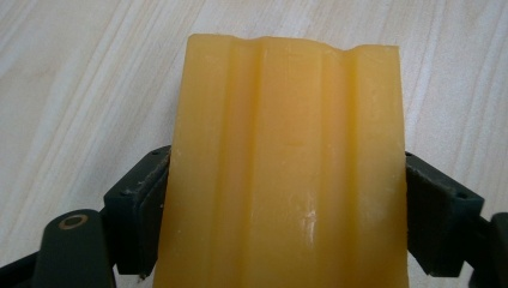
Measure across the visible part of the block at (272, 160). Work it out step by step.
Physical span ≈ 6.3 cm
Edges: (170, 160), (404, 160)
Span in pixels = 404 − 170 = 234 px
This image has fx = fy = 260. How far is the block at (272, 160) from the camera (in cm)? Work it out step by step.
Depth = focal length × physical span ÷ span in pixels = 260 × 6.3 ÷ 234 = 7.0 cm
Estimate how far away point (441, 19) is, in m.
0.122
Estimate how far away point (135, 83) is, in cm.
11.8
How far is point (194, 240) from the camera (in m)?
0.066
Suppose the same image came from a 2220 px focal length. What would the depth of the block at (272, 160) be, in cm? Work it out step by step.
Depth = focal length × physical span ÷ span in pixels = 2220 × 6.3 ÷ 234 = 59.8 cm
